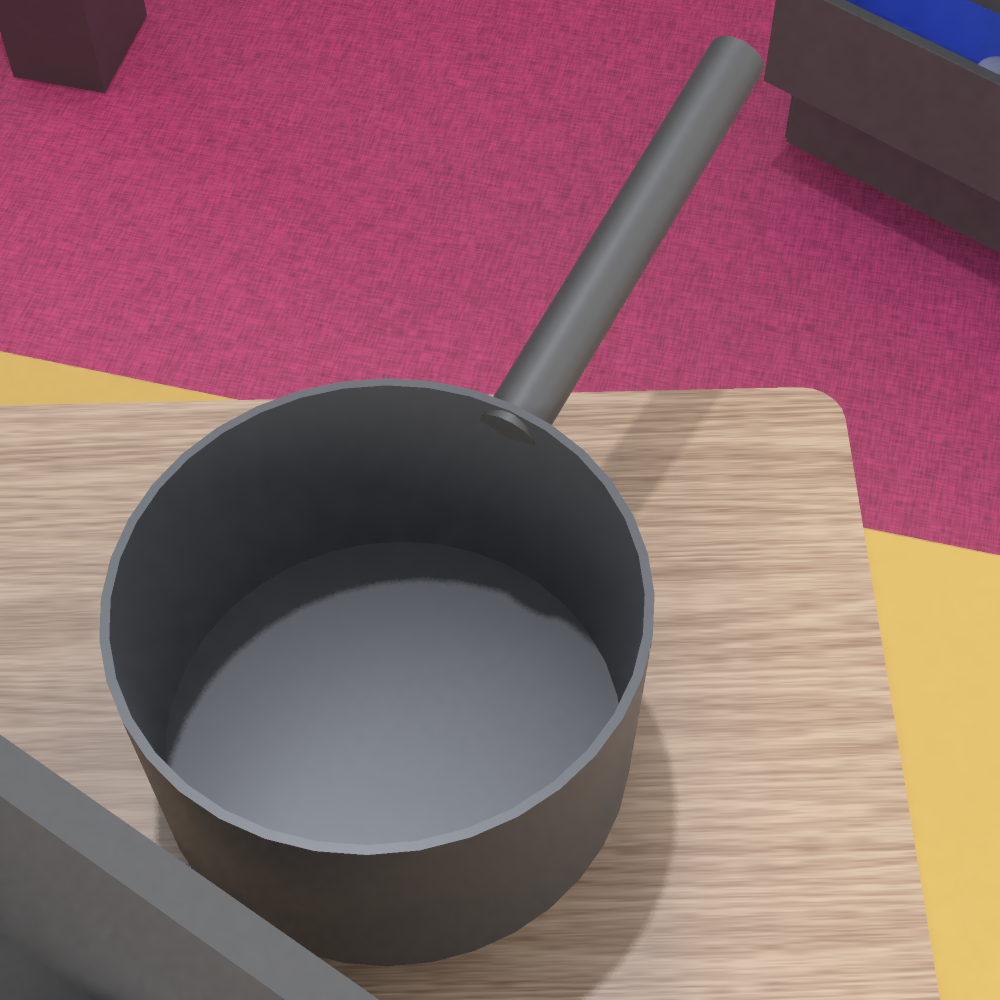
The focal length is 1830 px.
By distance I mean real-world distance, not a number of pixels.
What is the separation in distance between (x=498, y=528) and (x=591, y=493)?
0.071m

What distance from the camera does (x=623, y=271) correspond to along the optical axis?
0.623m

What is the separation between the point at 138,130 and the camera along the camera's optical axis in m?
1.993

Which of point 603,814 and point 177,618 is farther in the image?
point 177,618

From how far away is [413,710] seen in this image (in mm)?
640

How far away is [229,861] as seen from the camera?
550 millimetres

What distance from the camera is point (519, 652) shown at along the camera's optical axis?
2.143 ft

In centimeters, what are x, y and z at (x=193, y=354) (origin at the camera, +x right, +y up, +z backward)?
(-30.5, 14.5, -181.5)

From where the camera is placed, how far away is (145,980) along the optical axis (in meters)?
0.501

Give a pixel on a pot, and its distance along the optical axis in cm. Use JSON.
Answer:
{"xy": [407, 622], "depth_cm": 66.1}

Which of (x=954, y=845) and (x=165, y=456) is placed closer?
(x=954, y=845)

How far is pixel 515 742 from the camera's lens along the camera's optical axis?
633 millimetres

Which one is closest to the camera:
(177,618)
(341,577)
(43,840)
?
(43,840)

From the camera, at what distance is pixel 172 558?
61.0cm

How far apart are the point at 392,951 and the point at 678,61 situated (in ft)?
5.302

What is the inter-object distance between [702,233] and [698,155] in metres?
1.276

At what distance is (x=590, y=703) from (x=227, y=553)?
0.453 ft

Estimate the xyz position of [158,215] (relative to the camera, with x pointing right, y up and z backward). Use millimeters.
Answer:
(-359, 299, -1921)
